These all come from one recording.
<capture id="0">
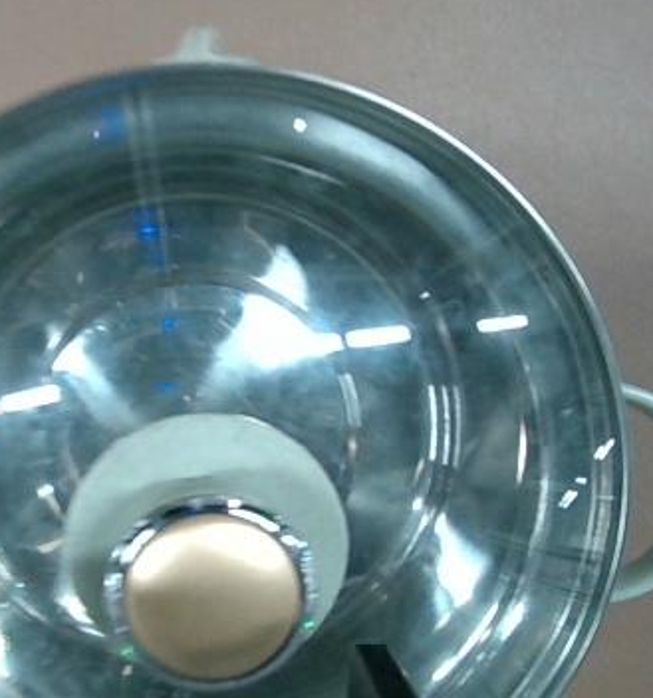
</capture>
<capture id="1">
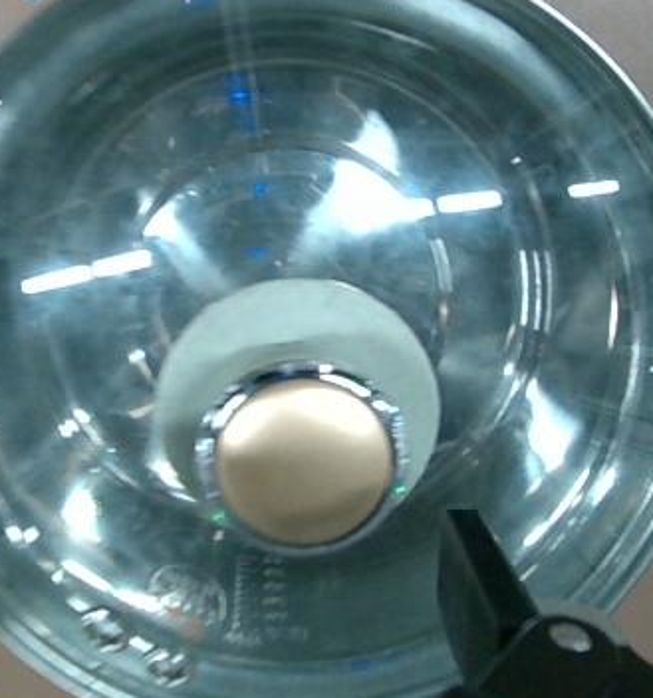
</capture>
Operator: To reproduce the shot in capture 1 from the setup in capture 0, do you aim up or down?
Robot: down
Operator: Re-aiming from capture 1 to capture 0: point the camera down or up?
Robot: up
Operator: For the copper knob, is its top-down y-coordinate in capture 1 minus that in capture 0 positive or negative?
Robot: negative
